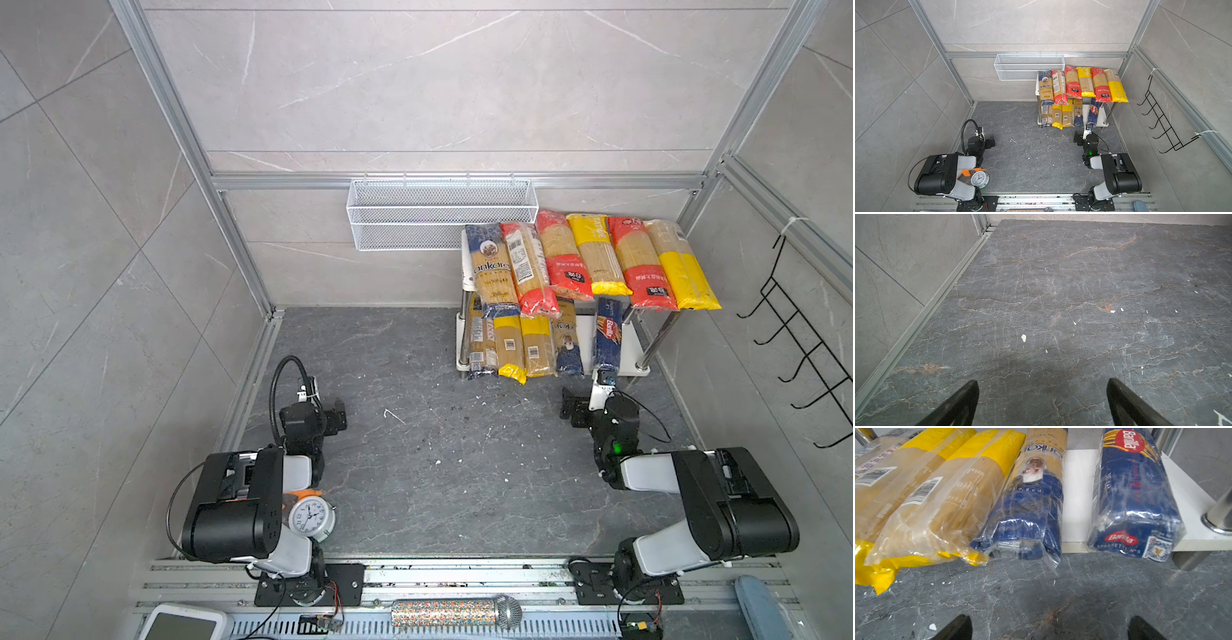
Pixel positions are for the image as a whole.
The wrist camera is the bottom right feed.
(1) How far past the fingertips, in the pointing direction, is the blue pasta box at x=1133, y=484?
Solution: About 7cm.
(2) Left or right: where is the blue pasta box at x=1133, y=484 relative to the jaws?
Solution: Right.
